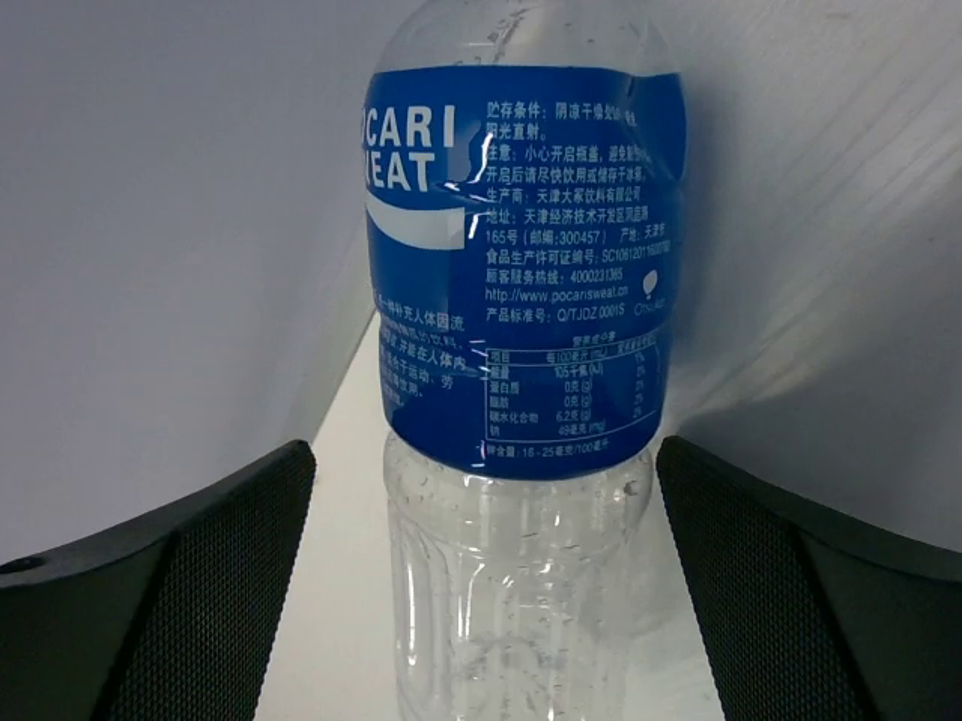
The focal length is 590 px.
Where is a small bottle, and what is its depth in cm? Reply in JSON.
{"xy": [526, 138], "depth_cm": 8.8}
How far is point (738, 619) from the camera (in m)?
0.105
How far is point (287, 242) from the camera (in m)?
0.220
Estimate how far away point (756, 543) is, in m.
0.098
